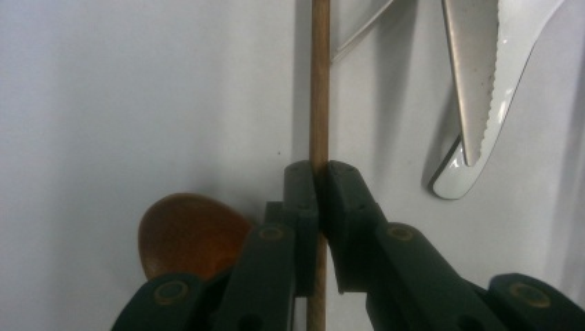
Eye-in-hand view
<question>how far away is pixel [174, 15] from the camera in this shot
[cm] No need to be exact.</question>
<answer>11 centimetres</answer>
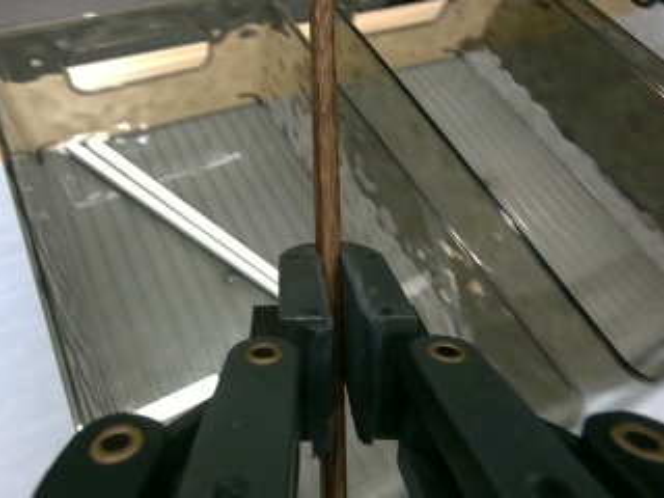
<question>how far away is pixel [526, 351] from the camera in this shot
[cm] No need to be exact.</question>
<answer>19 centimetres</answer>
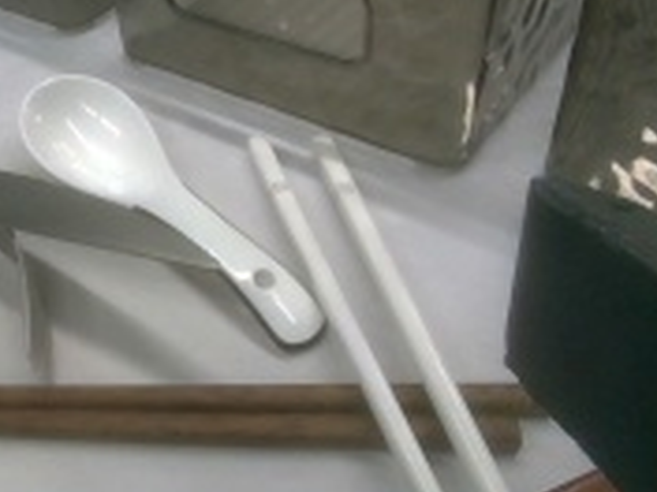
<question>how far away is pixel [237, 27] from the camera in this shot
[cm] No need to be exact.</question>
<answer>28 centimetres</answer>
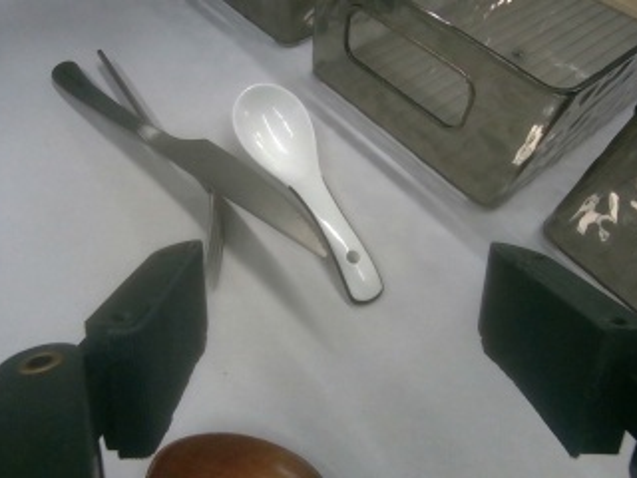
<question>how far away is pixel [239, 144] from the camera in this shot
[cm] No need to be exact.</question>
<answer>25 centimetres</answer>
